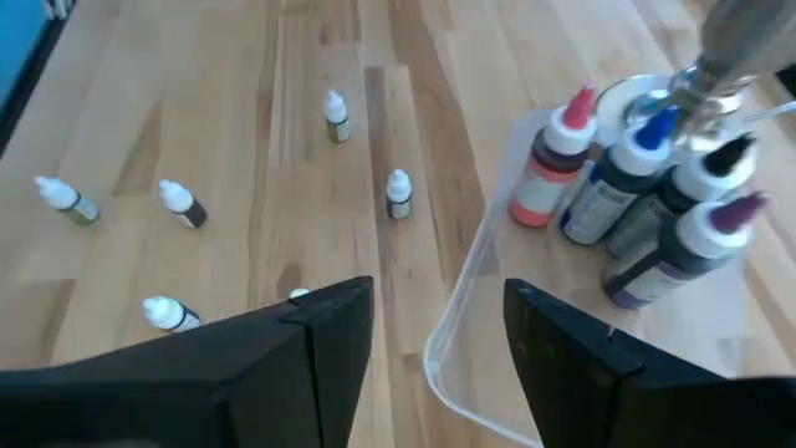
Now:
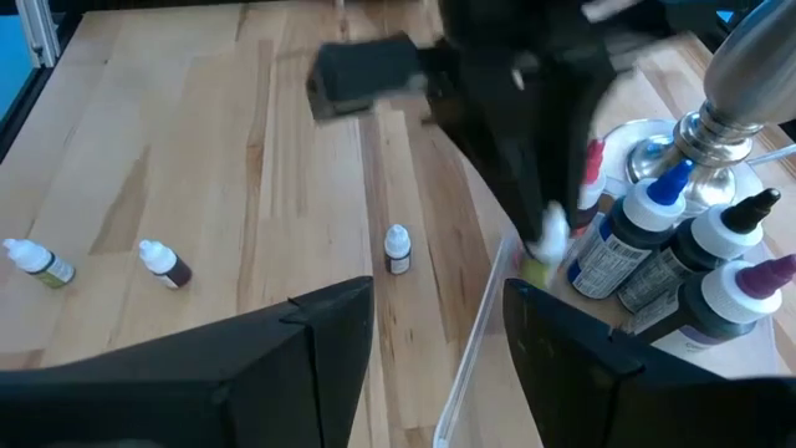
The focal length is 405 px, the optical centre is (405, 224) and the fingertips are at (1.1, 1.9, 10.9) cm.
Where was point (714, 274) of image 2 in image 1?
[689, 214]
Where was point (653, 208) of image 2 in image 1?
[639, 153]
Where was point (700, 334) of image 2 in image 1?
[676, 270]
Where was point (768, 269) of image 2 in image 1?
[738, 206]
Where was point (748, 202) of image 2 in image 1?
[726, 147]
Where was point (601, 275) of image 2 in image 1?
[590, 221]
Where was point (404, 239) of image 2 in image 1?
[405, 183]
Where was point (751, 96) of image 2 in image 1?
[746, 47]
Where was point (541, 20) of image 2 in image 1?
out of view
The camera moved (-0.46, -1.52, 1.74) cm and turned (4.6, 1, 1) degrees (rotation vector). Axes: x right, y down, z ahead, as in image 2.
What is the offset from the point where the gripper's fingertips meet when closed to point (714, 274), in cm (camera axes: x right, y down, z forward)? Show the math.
In image 1: (689, 214)
Lens distortion: small
Corrected for the turn = (689, 214) rotated by (-4.6, -1, -1) degrees = (679, 242)
Shift in x = 679 - 714 = -35 px
Pixels from centre = 679 - 405 = 274 px
Depth = (focal length * move right - pixels from centre * move ahead) / shift = (405 * (-0.46) - 274 * 1.74) / (-35) = (-186.3 - 476.76) / (-35) = -663.06 / (-35) = 18.9 cm
Right of the camera ~ 14.6 cm
Down from the camera ~ 2.4 cm
Offset = (right, down, depth) - fingertips = (14.6, 2.4, 18.9) - (1.1, 1.9, 10.9) = (13.5, 0.5, 8.0) cm
Would the fingertips close on that exact spot? no
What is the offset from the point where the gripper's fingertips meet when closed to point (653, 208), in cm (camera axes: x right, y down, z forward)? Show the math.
In image 1: (639, 153)
Lens distortion: small
Corrected for the turn = (639, 153) rotated by (-4.6, -1, -1) degrees = (626, 183)
Shift in x = 626 - 653 = -27 px
Pixels from centre = 626 - 405 = 221 px
Depth = (focal length * move right - pixels from centre * move ahead) / shift = (405 * (-0.46) - 221 * 1.74) / (-27) = (-186.3 - 384.54) / (-27) = -570.84 / (-27) = 21.1 cm
Right of the camera ~ 13.1 cm
Down from the camera ~ -0.9 cm
Offset = (right, down, depth) - fingertips = (13.1, -0.9, 21.1) - (1.1, 1.9, 10.9) = (12.0, -2.8, 10.2) cm
Would the fingertips close on that exact spot? no
